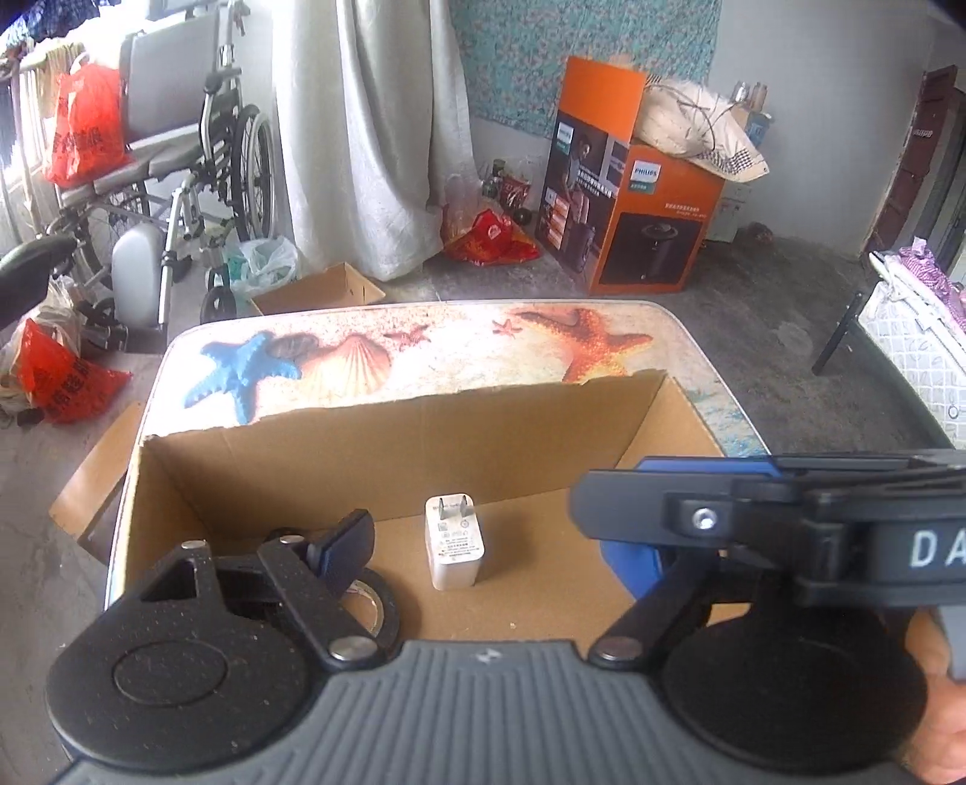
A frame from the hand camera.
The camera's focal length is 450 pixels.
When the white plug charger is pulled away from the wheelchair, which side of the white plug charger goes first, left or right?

Right.

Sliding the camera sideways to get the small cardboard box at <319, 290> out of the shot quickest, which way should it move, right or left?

Right.

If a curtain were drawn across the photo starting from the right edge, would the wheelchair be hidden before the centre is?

No.

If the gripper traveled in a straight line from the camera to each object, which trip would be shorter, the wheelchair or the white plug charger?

The white plug charger.

